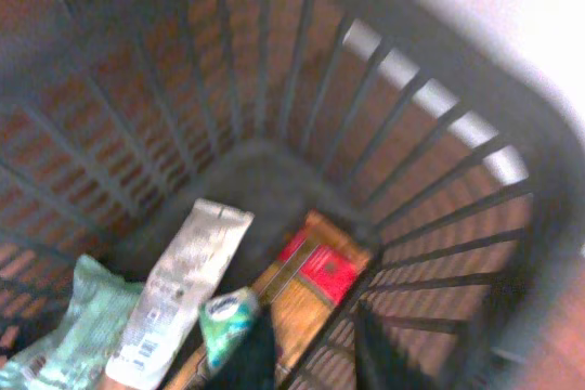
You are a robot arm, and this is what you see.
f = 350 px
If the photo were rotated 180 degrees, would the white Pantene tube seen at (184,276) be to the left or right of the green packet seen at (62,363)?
left
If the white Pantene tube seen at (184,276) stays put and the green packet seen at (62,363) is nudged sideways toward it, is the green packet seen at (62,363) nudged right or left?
right
